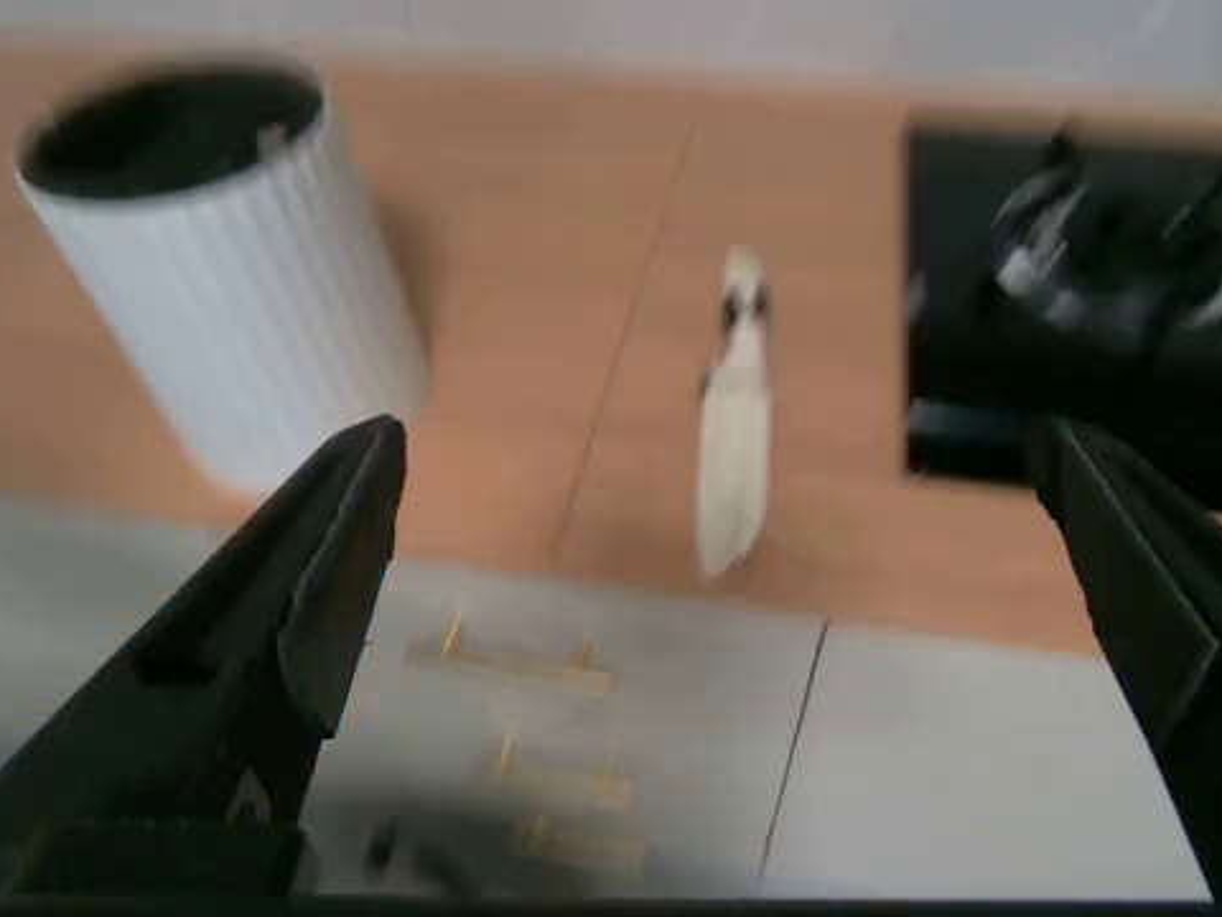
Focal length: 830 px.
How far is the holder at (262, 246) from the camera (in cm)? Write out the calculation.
True span ≈ 13.9 cm
Endpoints: (112, 327), (365, 191)
Span in pixels = √((365 − 112)² + (327 − 191)²) = 287 px
Distance = focal length × true span ÷ span in pixels = 830 × 13.9 ÷ 287 = 40.2 cm
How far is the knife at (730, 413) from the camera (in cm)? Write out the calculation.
True span ≈ 4.4 cm
Endpoints: (701, 412), (772, 416)
Span in pixels = √((772 − 701)² + (416 − 412)²) = 71 px
Distance = focal length × true span ÷ span in pixels = 830 × 4.4 ÷ 71 = 51.4 cm
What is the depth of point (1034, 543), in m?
0.457
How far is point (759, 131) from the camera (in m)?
0.759
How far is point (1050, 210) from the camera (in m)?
0.650
